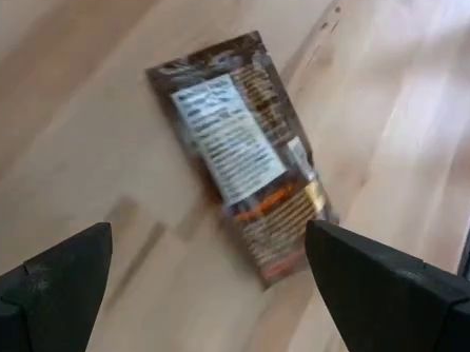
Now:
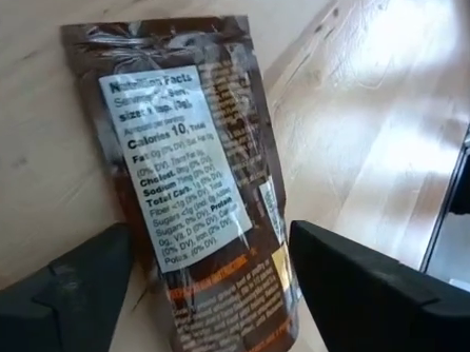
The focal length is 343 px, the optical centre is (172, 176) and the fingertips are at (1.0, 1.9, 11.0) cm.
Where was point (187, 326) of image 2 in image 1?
[250, 234]
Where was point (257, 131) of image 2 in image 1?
[280, 107]
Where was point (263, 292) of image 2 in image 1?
[301, 212]
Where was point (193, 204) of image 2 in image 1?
[242, 160]
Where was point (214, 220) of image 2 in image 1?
[257, 168]
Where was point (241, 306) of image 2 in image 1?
[285, 222]
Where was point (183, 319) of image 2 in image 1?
[247, 231]
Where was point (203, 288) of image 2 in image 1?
[256, 209]
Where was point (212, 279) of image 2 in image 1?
[260, 203]
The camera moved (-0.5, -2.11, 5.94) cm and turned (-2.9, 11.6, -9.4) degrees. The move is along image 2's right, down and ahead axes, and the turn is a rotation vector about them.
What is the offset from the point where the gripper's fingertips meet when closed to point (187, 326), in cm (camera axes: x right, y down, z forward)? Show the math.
In image 1: (250, 234)
Lens distortion: small
Corrected for the turn = (250, 234) rotated by (2.9, -11.6, 9.4) degrees = (170, 221)
Disparity in y = 221 − 326 = -105 px
Pixels from centre = 221 − 176 = 45 px
Depth = (focal length × move down − pixels from centre × move ahead) / disparity = (343 × (-2.11) − 45 × 5.94) / (-105) = (-723.73 − 267.3) / (-105) = -991.03 / (-105) = 9.4 cm
Right of the camera = (x − centre x) × depth / focal length = (187 − 172) × 9.4 / 343 = 0.4 cm
Down from the camera = (y − centre y) × depth / focal length = (326 − 176) × 9.4 / 343 = 4.1 cm
From the fingertips = (right, down, depth) − fingertips = (0.4, 4.1, 9.4) − (1.0, 1.9, 11.0) = (-0.6, 2.2, -1.6) cm
Is that point where the fingertips would close? maybe
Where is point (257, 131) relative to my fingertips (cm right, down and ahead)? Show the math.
In image 1: (280, 107)
Lens distortion: small
Corrected for the turn = (280, 107) rotated by (2.9, -11.6, 9.4) degrees = (219, 105)
Disparity in x = 219 − 257 = -38 px
Pixels from centre = 219 − 172 = 47 px
Depth = (focal length × move right − pixels from centre × move ahead) / disparity = (343 × (-0.5) − 47 × 5.94) / (-38) = (-171.5 − 279.18) / (-38) = -450.68 / (-38) = 11.9 cm
Right of the camera = (x − centre x) × depth / focal length = (257 − 172) × 11.9 / 343 = 2.9 cm
Down from the camera = (y − centre y) × depth / focal length = (131 − 176) × 11.9 / 343 = -1.6 cm
From the fingertips = (right, down, depth) − fingertips = (2.9, -1.6, 11.9) − (1.0, 1.9, 11.0) = (1.9, -3.5, 0.9) cm
Is that point where the fingertips would close? no
